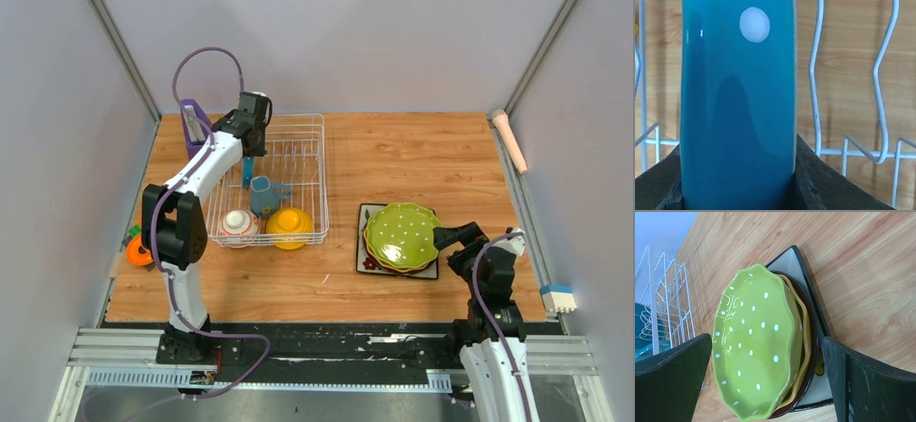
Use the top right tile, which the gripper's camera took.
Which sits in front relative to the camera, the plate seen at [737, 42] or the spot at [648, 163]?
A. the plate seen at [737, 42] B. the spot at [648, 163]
A. the plate seen at [737, 42]

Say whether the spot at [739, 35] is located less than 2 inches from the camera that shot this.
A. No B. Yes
A. No

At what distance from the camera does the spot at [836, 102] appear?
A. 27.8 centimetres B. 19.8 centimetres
A. 27.8 centimetres

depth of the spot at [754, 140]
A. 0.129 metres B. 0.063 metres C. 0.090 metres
C. 0.090 metres

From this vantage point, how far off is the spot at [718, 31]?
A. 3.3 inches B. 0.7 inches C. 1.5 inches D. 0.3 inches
A. 3.3 inches

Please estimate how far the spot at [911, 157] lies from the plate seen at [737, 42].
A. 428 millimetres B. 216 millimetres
B. 216 millimetres

